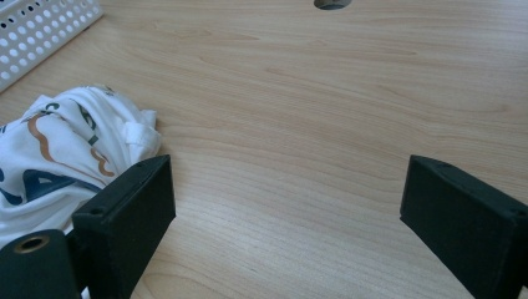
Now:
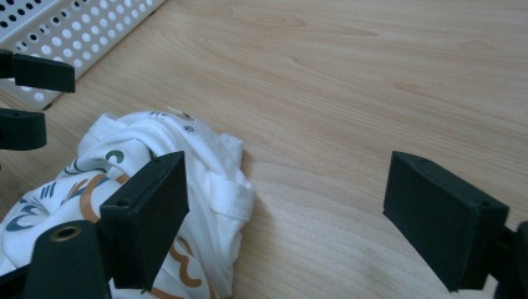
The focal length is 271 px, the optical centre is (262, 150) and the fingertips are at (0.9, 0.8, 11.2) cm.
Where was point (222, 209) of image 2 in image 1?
[132, 140]
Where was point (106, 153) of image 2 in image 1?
[46, 105]
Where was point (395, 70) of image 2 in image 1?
[267, 60]
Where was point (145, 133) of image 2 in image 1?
[76, 96]
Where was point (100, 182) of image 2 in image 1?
[41, 116]
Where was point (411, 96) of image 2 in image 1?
[274, 76]
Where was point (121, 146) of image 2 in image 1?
[58, 102]
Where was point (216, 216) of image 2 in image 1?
[129, 146]
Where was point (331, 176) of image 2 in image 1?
[218, 128]
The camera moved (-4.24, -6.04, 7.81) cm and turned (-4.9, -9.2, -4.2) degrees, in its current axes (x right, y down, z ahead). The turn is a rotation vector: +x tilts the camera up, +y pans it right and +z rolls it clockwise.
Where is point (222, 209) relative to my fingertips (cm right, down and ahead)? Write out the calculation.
Same point in image 1: (132, 140)
Lens distortion: small
With the camera's turn undone = (132, 140) rotated by (4.9, 9.2, 4.2) degrees = (183, 110)
Parallax in y = 110 - 209 = -99 px
Pixels from centre = 110 - 150 = -40 px
Depth = (focal length * move down - pixels from centre * move ahead) / parallax = (271 * (-6.04) - (-40) * 7.81) / (-99) = (-1636.84 - (-312.4)) / (-99) = -1324.44 / (-99) = 13.4 cm
Right of the camera = (x - centre x) * depth / focal length = (222 - 262) * 13.4 / 271 = -2.0 cm
Down from the camera = (y - centre y) * depth / focal length = (209 - 150) * 13.4 / 271 = 2.9 cm
Offset = (right, down, depth) - fingertips = (-2.0, 2.9, 13.4) - (0.9, 0.8, 11.2) = (-2.9, 2.1, 2.2) cm
Would the fingertips close on that exact spot? no
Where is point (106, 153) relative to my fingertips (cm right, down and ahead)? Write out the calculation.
Same point in image 1: (46, 105)
Lens distortion: small
With the camera's turn undone = (46, 105) rotated by (4.9, 9.2, 4.2) degrees = (111, 74)
Parallax in y = 74 - 153 = -79 px
Pixels from centre = 74 - 150 = -76 px
Depth = (focal length * move down - pixels from centre * move ahead) / parallax = (271 * (-6.04) - (-76) * 7.81) / (-79) = (-1636.84 - (-593.56)) / (-79) = -1043.28 / (-79) = 13.2 cm
Right of the camera = (x - centre x) * depth / focal length = (106 - 262) * 13.2 / 271 = -7.6 cm
Down from the camera = (y - centre y) * depth / focal length = (153 - 150) * 13.2 / 271 = 0.1 cm
Offset = (right, down, depth) - fingertips = (-7.6, 0.1, 13.2) - (0.9, 0.8, 11.2) = (-8.5, -0.7, 2.0) cm
Would the fingertips close on that exact spot? no
